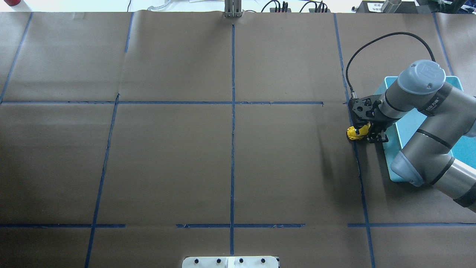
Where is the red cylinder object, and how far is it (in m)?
(10, 2), 1.172 m
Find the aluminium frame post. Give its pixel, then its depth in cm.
(232, 8), 99.2 cm
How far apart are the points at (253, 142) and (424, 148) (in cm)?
45.6
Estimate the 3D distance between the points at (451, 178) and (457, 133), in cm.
9.4
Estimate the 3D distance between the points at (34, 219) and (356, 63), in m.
1.166
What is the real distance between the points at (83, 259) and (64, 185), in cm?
22.7
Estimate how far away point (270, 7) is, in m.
1.181
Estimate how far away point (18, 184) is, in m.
0.790
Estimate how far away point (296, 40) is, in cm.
99.2
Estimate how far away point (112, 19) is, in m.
1.024
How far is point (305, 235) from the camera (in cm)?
75.1
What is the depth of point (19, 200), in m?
0.768
